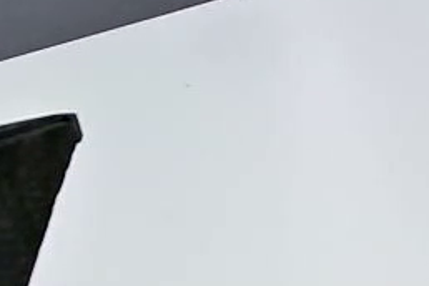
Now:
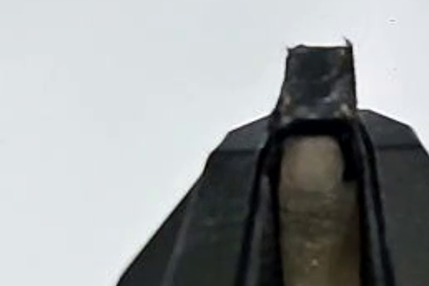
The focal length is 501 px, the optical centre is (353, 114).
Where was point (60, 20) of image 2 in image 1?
out of view
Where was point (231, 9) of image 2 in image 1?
hidden
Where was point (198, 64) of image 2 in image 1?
hidden
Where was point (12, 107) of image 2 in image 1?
out of view
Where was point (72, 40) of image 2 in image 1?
out of view
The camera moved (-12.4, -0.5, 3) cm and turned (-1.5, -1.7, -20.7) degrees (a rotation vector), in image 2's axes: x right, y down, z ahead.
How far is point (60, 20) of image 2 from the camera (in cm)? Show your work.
Match in image 1: out of view, so can't triangulate
Depth ≈ 36.6 cm
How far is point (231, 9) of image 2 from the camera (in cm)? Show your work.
Match in image 1: hidden, so can't triangulate
Depth ≈ 38.3 cm
